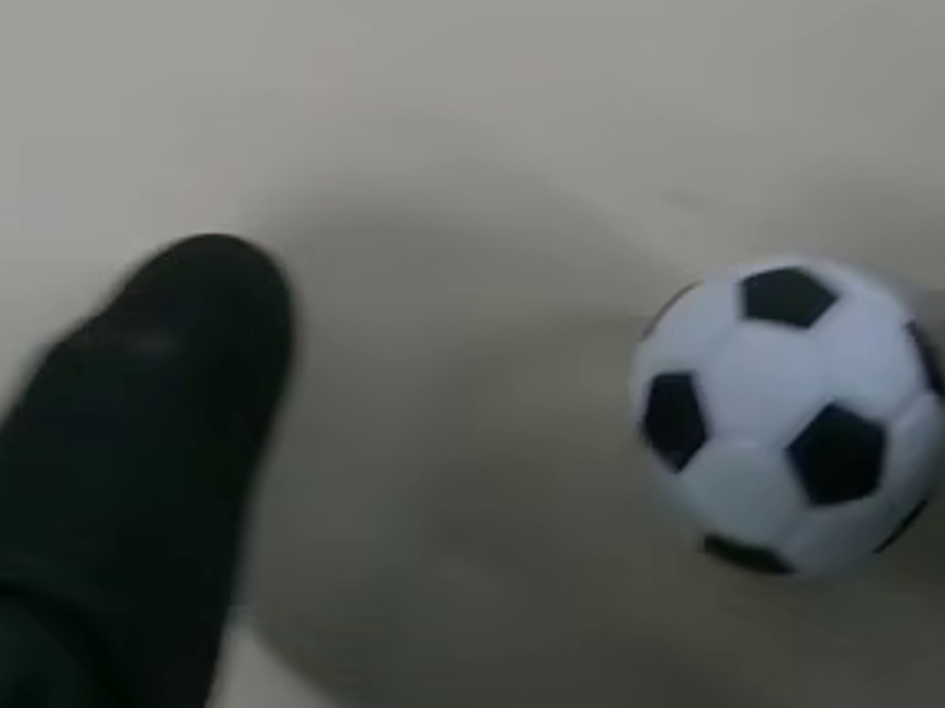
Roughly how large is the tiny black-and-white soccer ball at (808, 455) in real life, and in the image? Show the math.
Physical size ≈ 2.1 cm
Edges: (746, 269), (846, 569)
Apparent size = √((846 − 746)² + (569 − 269)²) = 316 px
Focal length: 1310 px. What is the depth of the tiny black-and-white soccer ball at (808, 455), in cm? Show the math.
Depth = focal length × physical size ÷ apparent size = 1310 × 2.1 ÷ 316 = 8.7 cm
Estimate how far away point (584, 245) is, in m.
0.10
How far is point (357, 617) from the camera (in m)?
0.09
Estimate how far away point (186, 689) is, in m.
0.07
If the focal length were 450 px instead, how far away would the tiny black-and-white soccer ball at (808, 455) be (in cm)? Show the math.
Depth = focal length × physical size ÷ apparent size = 450 × 2.1 ÷ 316 = 3.0 cm
